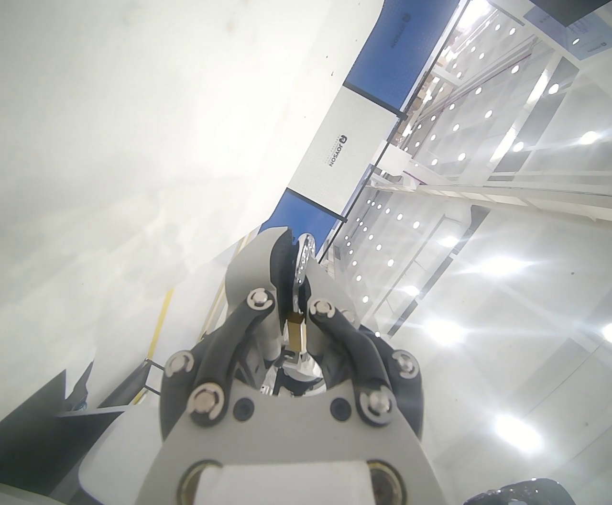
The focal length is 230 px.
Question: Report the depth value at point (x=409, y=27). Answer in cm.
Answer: approx. 240.8 cm

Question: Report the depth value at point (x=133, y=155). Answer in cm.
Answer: approx. 11.1 cm

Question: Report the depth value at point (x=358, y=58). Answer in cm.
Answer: approx. 260.6 cm

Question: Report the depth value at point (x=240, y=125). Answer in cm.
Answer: approx. 19.9 cm

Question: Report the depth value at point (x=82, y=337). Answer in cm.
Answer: approx. 15.1 cm

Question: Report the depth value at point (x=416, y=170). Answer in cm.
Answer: approx. 713.7 cm

